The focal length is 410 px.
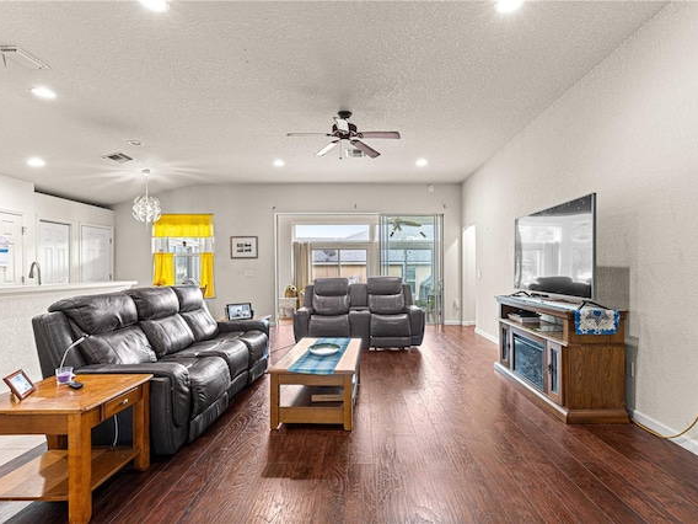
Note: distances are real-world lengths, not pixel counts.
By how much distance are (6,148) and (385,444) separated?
5620mm

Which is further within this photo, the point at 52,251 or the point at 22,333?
the point at 52,251

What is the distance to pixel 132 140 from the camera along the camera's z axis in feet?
16.7

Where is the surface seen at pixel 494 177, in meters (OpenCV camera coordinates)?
(2.11, -1.22, 5.78)

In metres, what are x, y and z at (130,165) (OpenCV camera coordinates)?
(-3.24, -1.44, 6.20)

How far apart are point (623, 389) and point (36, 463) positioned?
354 cm

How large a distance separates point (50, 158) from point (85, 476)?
527 cm

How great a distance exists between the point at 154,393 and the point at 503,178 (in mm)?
4826

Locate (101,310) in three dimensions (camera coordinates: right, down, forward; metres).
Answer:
(-1.61, 0.32, 2.73)

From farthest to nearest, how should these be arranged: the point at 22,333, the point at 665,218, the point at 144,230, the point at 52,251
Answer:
the point at 144,230 → the point at 52,251 → the point at 22,333 → the point at 665,218

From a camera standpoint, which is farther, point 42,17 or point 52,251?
point 52,251

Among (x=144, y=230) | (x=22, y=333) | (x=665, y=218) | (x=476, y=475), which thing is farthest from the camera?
(x=144, y=230)

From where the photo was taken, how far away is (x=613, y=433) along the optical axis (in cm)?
260

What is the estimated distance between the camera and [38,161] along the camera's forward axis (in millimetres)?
5677

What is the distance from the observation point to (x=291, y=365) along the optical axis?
2891 mm

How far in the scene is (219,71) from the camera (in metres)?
3.38

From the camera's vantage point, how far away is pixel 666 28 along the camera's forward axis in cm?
249

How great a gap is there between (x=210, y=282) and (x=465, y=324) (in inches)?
193

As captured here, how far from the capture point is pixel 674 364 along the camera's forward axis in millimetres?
2445

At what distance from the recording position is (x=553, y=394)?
9.71 ft

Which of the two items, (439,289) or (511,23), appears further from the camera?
(439,289)

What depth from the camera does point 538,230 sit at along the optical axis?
3658 millimetres

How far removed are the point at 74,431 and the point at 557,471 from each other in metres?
2.31
